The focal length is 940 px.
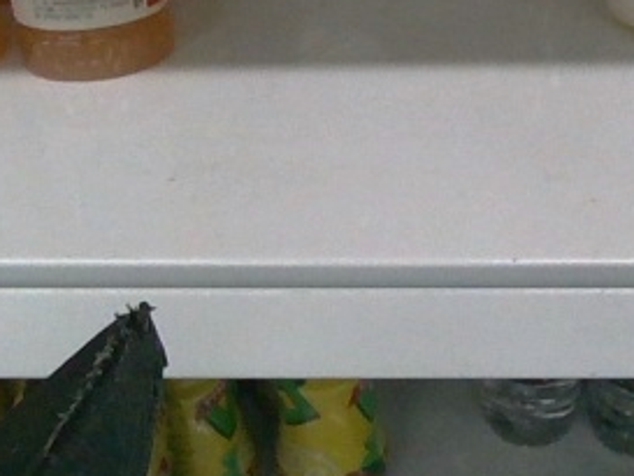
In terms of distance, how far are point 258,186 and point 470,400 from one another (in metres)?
0.36

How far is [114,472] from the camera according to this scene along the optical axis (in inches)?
3.68

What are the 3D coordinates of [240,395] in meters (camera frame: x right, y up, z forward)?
(-0.041, -0.088, 0.548)

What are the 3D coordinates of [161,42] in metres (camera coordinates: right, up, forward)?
(-0.066, 0.085, 0.410)

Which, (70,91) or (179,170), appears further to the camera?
(70,91)

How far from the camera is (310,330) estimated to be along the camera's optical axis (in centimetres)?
29.1

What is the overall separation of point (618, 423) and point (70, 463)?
54.7 cm

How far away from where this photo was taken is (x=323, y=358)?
296 mm

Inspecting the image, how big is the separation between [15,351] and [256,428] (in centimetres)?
28.4

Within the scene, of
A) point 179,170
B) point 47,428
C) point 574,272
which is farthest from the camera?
point 179,170

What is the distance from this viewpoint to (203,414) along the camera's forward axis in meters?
0.52

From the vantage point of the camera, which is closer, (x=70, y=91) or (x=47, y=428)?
(x=47, y=428)

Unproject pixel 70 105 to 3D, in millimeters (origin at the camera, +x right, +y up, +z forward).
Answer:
(-96, 53, 384)

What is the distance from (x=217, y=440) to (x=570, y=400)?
22.0 centimetres

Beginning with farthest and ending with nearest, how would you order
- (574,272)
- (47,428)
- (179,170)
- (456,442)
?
(456,442) > (179,170) > (574,272) > (47,428)

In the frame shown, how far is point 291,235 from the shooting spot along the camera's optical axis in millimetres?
298

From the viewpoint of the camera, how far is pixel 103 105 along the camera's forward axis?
0.38 m

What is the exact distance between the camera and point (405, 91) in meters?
0.38

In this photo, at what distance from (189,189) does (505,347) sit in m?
0.12

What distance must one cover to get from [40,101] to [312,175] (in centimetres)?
13.0

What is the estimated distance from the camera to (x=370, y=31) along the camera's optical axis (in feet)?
1.41

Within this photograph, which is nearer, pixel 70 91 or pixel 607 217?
pixel 607 217

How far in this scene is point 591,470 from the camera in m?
0.58
